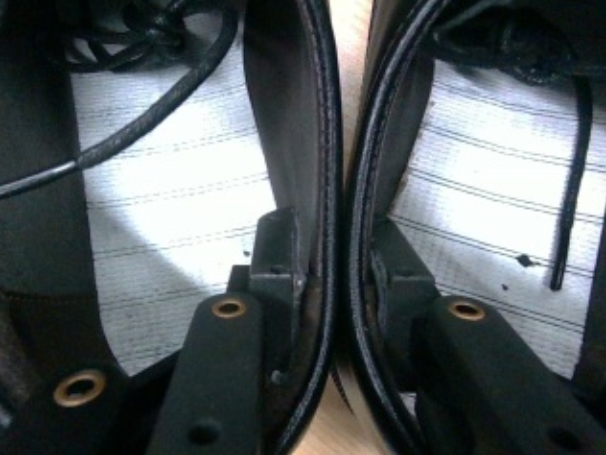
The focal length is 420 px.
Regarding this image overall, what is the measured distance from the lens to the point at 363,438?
15.1 cm

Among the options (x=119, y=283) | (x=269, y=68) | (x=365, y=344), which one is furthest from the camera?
(x=119, y=283)

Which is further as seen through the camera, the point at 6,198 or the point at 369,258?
the point at 6,198

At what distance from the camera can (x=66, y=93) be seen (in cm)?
16.8

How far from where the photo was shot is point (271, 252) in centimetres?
8.7

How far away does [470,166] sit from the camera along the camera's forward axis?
0.168m

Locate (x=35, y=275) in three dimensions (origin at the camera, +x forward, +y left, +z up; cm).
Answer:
(12.2, 8.2, -1.5)

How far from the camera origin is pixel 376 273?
0.280 ft

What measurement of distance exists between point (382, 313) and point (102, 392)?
0.051 meters

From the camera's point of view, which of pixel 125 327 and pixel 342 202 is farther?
pixel 125 327

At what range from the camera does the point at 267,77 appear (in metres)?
0.146

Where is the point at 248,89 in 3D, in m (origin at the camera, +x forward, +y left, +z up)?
(0.171, 0.023, 0.057)

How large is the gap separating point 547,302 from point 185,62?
0.172m

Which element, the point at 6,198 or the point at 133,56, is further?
the point at 133,56

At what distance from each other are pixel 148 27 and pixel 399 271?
0.475 feet

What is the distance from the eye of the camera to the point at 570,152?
0.168 m

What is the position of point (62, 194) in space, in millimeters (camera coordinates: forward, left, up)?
(154, 92, 12)

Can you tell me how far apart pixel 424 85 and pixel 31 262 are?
0.155 meters

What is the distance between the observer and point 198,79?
171 millimetres

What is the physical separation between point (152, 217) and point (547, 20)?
174 mm

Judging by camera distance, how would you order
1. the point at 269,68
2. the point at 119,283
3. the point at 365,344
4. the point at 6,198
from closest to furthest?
the point at 365,344 < the point at 6,198 < the point at 269,68 < the point at 119,283

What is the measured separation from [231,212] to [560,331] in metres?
0.131

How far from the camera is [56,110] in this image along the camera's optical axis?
16.2 centimetres
